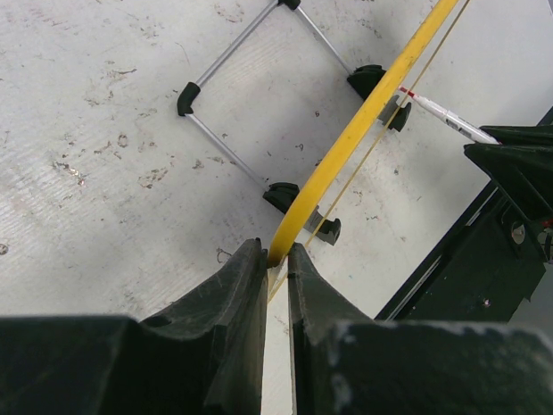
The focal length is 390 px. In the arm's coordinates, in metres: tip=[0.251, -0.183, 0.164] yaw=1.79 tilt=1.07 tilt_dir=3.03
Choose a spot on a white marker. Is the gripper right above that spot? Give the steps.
White marker: pixel (467, 129)
Where the gripper would land: (174, 244)
Offset right in the picture ≈ 0.200 m
Offset up in the picture ≈ 0.092 m
Picture right, in the arm's axes = (cos(yaw), sin(yaw)) = (cos(1.79), sin(1.79)) = (-0.217, 0.976)
Picture up, in the arm's axes = (-sin(yaw), cos(yaw)) = (-0.976, -0.217)
Move = offset right × picture right + offset up × picture up = 0.200 × (-0.217, 0.976) + 0.092 × (-0.976, -0.217) = (-0.133, 0.175) m
New position = tip + move = (0.251, -0.183) + (-0.133, 0.175) = (0.118, -0.008) m
Distance to move = √((-0.133)² + 0.175²) = 0.220 m
Lined up (within 0.02 m)? 0.220 ≥ 0.02, so no
